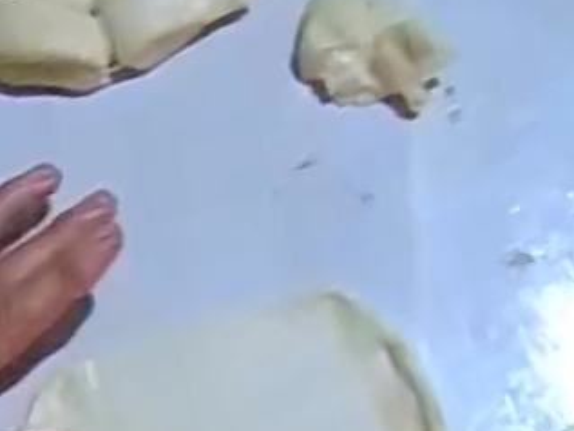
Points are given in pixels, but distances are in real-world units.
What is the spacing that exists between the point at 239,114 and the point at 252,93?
1.1 cm

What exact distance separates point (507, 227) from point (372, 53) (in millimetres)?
88

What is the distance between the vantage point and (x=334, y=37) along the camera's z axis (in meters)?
0.422

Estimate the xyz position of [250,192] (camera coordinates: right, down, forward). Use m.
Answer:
(-0.014, -0.009, 0.414)

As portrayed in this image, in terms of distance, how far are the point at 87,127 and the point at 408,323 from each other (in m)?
0.150

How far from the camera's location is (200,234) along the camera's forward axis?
0.412m

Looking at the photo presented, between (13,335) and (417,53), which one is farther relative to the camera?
(417,53)

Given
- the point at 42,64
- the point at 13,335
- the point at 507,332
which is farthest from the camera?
the point at 42,64

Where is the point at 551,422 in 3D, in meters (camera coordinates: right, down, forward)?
(0.095, 0.075, 0.369)

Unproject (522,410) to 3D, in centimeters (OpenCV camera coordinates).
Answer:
(8.5, 7.0, 37.1)

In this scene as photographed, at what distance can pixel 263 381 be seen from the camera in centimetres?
37.7

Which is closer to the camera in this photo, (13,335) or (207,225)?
(13,335)

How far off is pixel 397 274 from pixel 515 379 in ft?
0.198

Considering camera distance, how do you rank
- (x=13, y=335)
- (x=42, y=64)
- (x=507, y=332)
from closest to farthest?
(x=13, y=335) → (x=507, y=332) → (x=42, y=64)

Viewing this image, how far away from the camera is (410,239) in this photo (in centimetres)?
40.6

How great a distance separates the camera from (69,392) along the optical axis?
1.227 feet

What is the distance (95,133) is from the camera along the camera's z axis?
42.3 cm

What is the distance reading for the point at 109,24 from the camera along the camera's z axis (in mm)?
428

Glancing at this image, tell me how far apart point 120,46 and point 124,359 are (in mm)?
128

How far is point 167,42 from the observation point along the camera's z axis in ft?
1.402

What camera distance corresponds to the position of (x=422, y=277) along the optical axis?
1.309 ft

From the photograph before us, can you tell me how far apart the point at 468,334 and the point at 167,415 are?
0.115m
